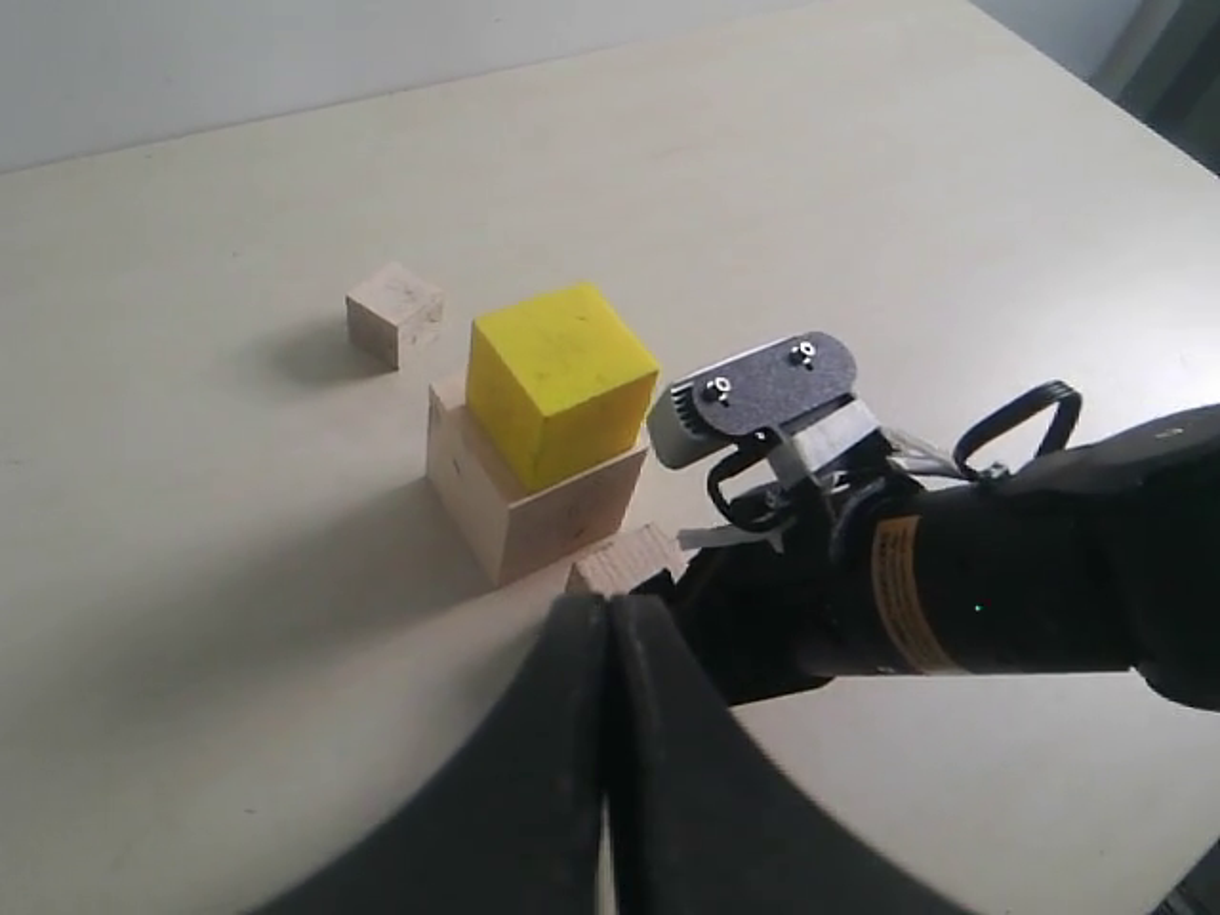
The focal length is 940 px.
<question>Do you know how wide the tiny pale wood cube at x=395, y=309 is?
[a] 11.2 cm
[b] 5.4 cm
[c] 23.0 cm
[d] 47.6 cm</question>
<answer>[b] 5.4 cm</answer>
